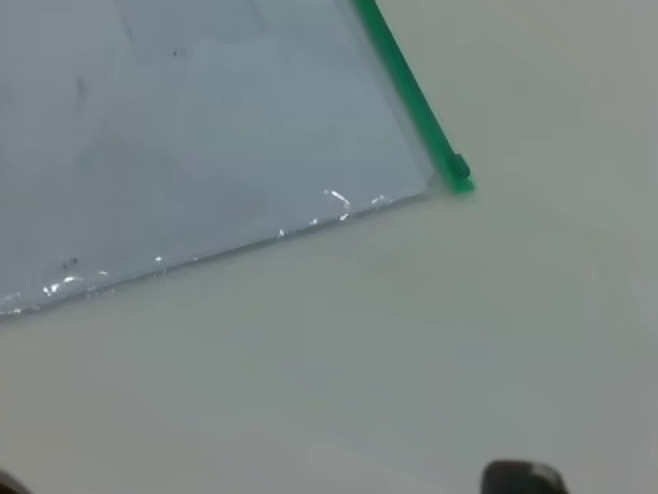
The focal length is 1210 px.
**In this picture, how far from the camera is point (107, 221)?**
approx. 529 millimeters

**How distant is point (139, 409) from point (401, 163)?**
approx. 166 millimeters

**Next, the distance between point (159, 67) and point (273, 177).**
approx. 81 millimeters

**What is the depth value of point (173, 481)?**
approx. 476 millimeters

**What's the depth of point (401, 163) in this frame?**
approx. 559 millimeters

**What's the distance to point (273, 177) from the camera position?**
approx. 548 millimeters

**Camera distance of point (139, 409)?**
approx. 489 millimeters

**Checking: how far is point (153, 225) from my camera right now?**
approx. 530 millimeters

